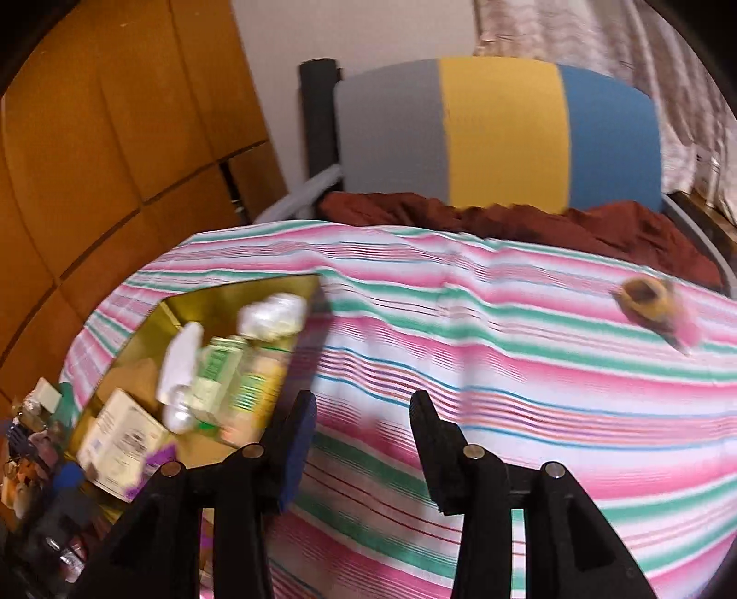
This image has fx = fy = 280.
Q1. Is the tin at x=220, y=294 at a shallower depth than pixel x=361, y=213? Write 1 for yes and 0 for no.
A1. 1

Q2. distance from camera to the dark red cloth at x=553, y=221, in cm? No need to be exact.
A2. In this image, the depth of the dark red cloth at x=553, y=221 is roughly 31 centimeters.

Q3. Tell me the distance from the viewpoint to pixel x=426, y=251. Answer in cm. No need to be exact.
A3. The z-distance from the camera to pixel x=426, y=251 is 33 centimeters.

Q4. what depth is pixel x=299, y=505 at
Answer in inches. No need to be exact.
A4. The estimated depth of pixel x=299, y=505 from the camera is 6 inches.

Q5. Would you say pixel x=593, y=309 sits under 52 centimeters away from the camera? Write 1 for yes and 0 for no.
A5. 1

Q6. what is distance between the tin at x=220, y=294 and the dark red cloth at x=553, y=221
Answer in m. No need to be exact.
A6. The dark red cloth at x=553, y=221 lies at a distance from the tin at x=220, y=294 of about 0.45 meters.

